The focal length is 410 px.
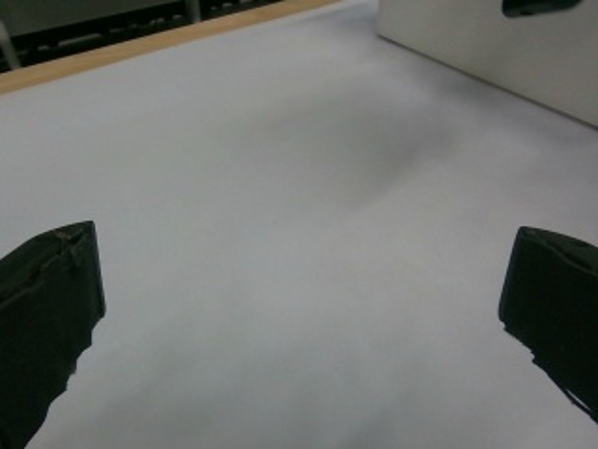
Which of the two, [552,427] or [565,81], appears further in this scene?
[565,81]

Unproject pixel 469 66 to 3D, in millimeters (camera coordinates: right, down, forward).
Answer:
(155, -144, 383)

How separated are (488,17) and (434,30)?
0.176ft

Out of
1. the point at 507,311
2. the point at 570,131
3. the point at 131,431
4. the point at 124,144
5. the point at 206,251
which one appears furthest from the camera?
the point at 570,131

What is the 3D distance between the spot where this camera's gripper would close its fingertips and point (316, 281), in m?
0.100

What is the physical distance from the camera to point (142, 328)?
0.185 metres

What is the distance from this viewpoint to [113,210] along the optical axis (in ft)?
0.783

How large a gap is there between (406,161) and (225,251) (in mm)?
147

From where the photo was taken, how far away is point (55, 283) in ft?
0.224

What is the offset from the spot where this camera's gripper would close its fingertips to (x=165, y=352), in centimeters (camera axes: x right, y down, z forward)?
(-6.0, 5.0, 6.3)

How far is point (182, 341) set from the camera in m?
0.182

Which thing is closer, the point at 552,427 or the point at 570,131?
the point at 552,427

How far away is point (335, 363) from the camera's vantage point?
0.591 ft

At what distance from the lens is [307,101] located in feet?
1.130

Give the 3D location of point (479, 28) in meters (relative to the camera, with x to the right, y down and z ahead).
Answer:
(0.154, -0.168, 0.362)

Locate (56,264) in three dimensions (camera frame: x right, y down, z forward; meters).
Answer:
(-0.044, 0.007, 0.069)

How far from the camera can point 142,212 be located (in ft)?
0.783

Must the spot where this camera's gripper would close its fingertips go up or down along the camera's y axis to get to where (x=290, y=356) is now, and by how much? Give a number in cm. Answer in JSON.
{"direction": "down", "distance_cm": 5.1}

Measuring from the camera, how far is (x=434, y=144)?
0.308 meters

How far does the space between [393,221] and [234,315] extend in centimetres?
11.1

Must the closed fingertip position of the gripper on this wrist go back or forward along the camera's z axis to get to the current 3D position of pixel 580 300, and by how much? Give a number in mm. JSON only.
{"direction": "back", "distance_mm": 37}

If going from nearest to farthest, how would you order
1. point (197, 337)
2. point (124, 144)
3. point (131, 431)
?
point (131, 431)
point (197, 337)
point (124, 144)

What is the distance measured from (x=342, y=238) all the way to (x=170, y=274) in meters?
0.097

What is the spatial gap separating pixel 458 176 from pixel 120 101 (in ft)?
0.891

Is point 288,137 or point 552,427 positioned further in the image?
point 288,137

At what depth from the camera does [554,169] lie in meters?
0.294

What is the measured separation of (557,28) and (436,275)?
232 mm
